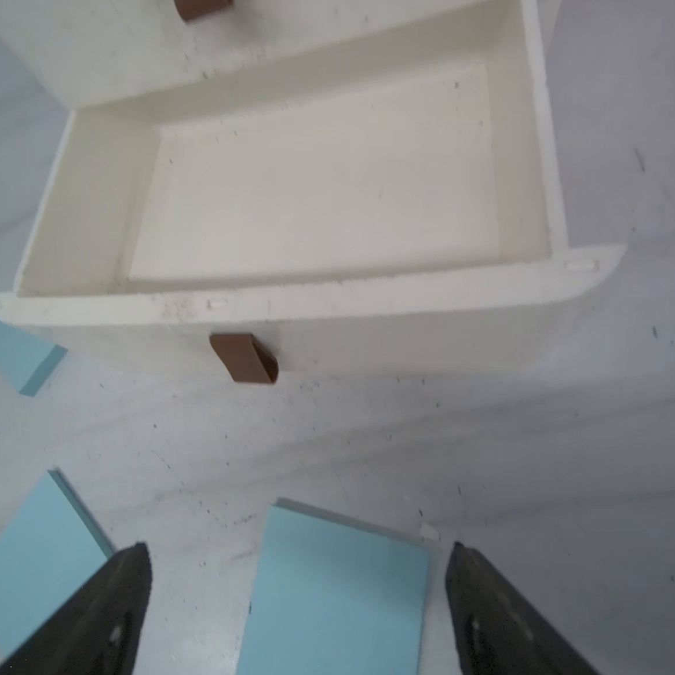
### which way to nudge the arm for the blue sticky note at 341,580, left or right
Right.

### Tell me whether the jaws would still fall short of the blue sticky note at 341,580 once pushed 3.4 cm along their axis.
Yes.

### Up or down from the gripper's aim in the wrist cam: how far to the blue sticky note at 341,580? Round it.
8 cm down.

